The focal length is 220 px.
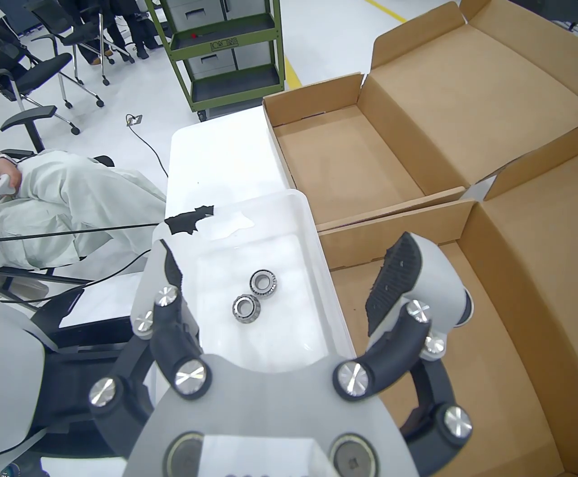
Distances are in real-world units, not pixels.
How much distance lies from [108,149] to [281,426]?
81.28 inches

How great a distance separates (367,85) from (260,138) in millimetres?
242

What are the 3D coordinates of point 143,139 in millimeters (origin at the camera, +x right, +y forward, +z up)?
(-1007, 1533, 668)

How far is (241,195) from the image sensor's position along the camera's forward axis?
0.400m

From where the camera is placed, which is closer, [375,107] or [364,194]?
[364,194]

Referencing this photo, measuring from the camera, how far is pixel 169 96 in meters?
1.780

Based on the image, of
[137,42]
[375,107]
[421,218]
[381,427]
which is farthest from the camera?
[137,42]

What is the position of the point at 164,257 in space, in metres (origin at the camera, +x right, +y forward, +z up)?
(-0.053, 0.097, -0.012)

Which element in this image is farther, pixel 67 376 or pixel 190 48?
pixel 190 48

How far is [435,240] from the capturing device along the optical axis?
0.284 m

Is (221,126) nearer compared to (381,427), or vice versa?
(381,427)

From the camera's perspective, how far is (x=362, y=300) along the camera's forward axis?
11.00 inches

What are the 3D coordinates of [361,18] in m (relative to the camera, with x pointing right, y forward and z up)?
(0.812, 2.041, 2.176)

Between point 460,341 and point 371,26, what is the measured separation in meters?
2.772

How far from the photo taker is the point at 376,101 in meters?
0.402

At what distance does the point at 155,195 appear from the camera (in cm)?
66.1

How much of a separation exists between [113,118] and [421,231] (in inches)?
92.99

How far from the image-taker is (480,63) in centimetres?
31.3

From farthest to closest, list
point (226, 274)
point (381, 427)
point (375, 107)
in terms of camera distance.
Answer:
point (375, 107), point (226, 274), point (381, 427)

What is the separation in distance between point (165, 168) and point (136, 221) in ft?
2.963

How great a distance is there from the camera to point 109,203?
0.548 metres

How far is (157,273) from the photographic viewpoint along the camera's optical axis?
0.300 feet

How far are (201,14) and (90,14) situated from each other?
1620 mm
